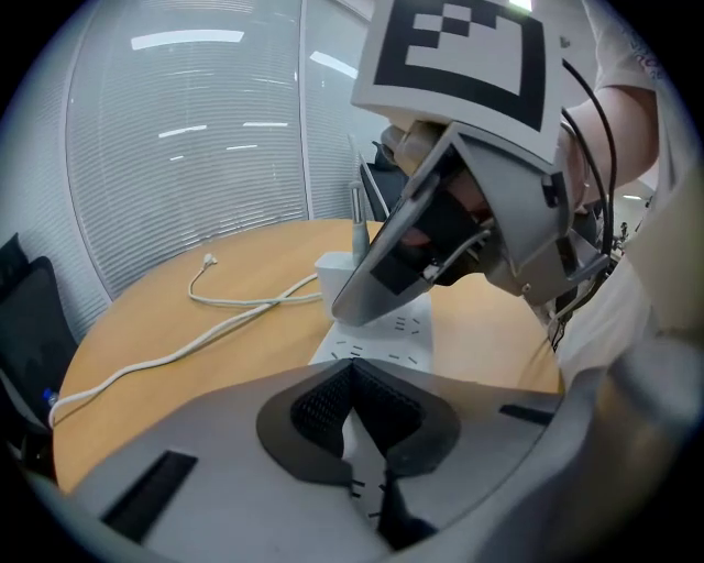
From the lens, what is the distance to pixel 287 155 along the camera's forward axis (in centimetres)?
67.9

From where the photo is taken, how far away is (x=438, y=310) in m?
0.189

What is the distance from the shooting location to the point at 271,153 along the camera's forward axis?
2.037 ft

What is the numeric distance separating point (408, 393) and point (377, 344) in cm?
8.0

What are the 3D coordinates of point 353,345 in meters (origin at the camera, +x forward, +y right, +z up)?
(0.131, 0.002, -0.055)

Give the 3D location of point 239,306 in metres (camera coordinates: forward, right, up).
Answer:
(0.202, -0.154, -0.038)

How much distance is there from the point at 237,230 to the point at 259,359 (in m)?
0.738

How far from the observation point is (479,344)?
140 mm

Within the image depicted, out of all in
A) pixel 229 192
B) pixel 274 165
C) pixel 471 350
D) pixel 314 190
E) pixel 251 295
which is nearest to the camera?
pixel 471 350

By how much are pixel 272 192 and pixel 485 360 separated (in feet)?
3.028

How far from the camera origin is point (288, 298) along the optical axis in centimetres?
20.5

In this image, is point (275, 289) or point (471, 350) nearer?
point (471, 350)

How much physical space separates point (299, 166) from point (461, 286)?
0.904m

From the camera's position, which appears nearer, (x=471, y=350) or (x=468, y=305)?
(x=471, y=350)

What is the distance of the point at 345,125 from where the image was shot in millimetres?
812

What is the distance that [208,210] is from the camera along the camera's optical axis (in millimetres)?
536

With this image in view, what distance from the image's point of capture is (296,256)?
34.6cm

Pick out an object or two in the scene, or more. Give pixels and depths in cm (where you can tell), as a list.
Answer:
- power strip [385,331]: 14.3 cm
- charger [333,268]
